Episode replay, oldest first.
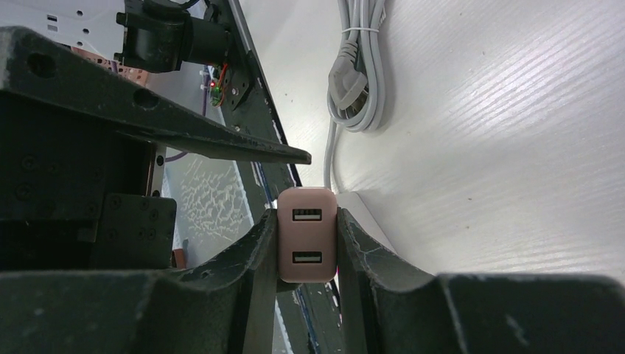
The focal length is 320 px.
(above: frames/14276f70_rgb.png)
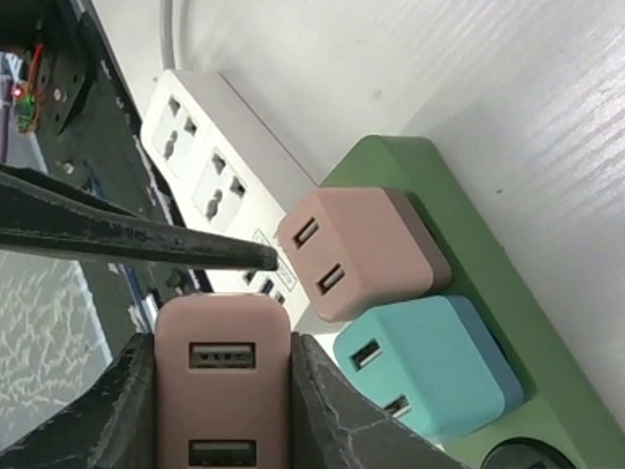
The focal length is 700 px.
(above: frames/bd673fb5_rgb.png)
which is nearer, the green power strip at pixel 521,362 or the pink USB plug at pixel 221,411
The pink USB plug
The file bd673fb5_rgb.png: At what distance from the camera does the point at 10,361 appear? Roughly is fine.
615 millimetres
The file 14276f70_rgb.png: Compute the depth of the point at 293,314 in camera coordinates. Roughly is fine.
397 millimetres
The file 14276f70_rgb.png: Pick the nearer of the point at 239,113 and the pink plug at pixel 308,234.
The pink plug at pixel 308,234
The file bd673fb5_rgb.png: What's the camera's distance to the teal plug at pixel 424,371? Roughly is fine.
201 millimetres
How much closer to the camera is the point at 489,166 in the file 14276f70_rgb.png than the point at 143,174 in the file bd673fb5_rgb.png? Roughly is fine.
225 millimetres
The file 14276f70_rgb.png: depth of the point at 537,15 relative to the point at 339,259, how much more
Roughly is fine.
82 millimetres
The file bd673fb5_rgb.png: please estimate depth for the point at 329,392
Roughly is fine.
106 millimetres
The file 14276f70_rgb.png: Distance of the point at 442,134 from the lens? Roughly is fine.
239 millimetres
